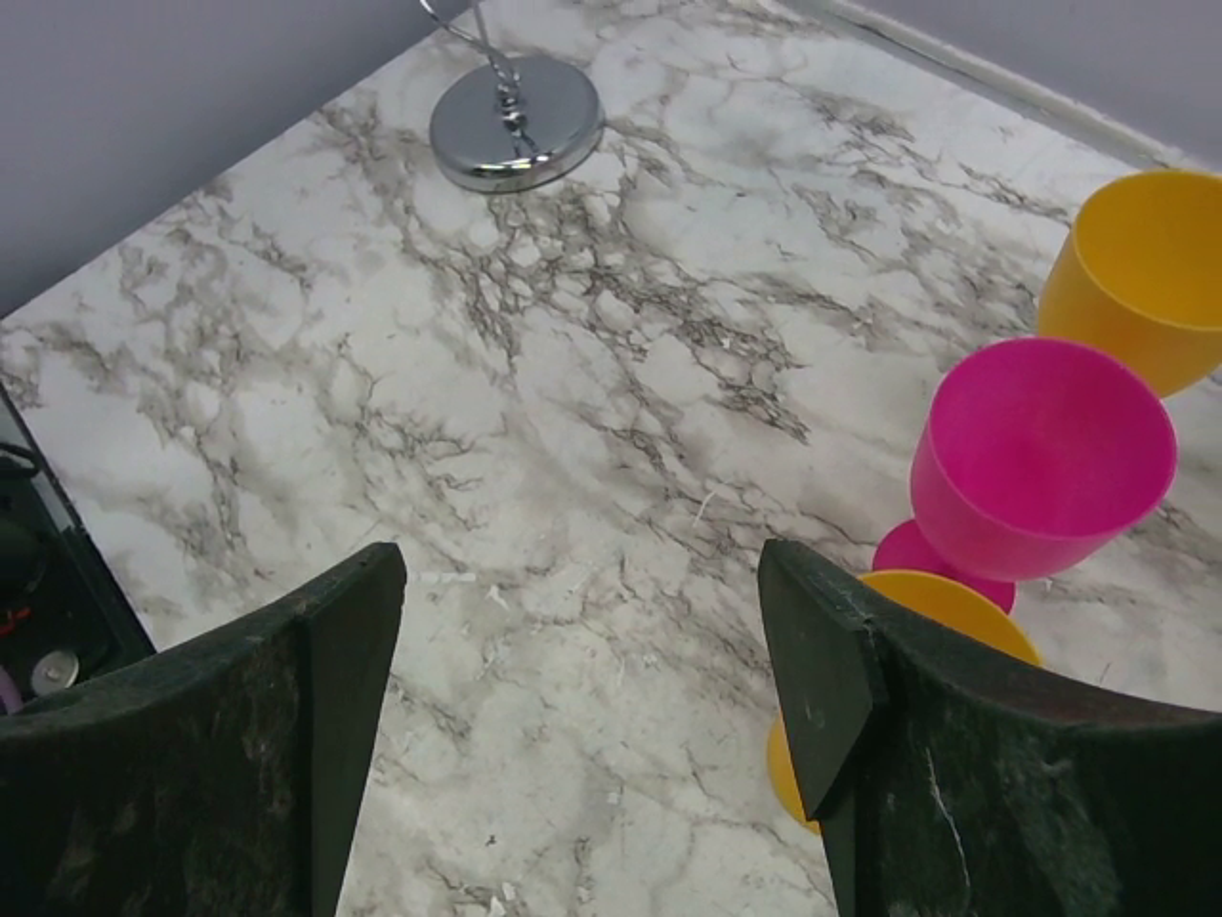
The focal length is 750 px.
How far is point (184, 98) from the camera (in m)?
0.644
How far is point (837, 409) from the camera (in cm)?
47.1
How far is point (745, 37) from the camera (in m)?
0.651
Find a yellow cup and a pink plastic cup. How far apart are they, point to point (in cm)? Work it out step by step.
Yellow cup: pixel (1135, 281), depth ≈ 33.8 cm
Pink plastic cup: pixel (1045, 453), depth ≈ 31.9 cm
Difference across the image ≈ 9.4 cm
Depth difference = 33.8 - 31.9 = 1.9 cm
Straight-line distance = √(difference across the image² + depth difference²) = √(9.4² + 1.9²) = 9.6 cm
